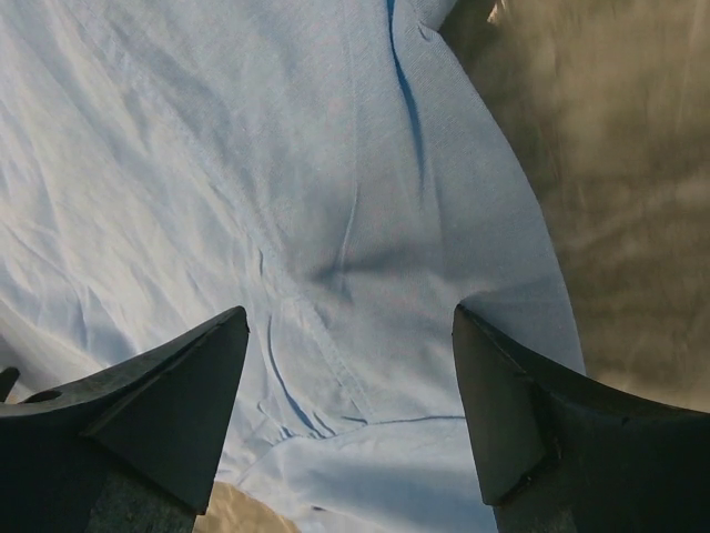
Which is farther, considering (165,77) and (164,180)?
(164,180)

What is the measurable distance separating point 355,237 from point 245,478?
0.703ft

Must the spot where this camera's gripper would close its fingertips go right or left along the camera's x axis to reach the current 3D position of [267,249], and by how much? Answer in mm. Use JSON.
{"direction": "left", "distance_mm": 35}

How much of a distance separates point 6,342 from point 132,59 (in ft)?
1.284

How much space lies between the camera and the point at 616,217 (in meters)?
0.112

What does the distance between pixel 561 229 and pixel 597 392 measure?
0.056 m

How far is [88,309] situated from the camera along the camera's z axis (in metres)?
0.300

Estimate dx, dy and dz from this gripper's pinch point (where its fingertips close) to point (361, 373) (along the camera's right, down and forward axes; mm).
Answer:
(4, 29, 42)

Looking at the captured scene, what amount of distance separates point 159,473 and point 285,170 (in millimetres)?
108

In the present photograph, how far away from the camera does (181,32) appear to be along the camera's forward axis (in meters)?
0.154

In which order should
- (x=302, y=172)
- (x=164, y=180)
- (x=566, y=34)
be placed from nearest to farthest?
1. (x=566, y=34)
2. (x=302, y=172)
3. (x=164, y=180)

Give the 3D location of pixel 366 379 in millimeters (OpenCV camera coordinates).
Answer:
(1, 50, 191)

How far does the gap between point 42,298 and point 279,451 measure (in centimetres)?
21.5

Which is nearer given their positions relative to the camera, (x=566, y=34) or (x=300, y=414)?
(x=566, y=34)

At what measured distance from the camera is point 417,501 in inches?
8.45

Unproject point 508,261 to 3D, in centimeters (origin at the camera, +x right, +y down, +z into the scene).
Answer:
(4.5, -0.1, 13.4)

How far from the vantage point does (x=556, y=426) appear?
0.225ft

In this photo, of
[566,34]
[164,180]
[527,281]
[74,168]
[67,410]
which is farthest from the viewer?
[74,168]

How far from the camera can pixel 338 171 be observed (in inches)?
5.94

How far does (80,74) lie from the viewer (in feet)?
0.621

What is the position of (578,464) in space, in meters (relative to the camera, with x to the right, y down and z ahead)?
(0.031, 0.028, 0.061)

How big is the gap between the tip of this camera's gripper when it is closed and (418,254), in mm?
33

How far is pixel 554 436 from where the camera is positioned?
2.72 inches

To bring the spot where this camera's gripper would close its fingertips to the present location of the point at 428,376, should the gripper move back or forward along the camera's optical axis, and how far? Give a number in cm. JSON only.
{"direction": "forward", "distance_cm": 2.5}

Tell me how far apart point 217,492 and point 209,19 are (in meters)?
0.341

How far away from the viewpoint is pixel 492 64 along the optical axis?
0.109m

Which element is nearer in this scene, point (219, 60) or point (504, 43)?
point (504, 43)
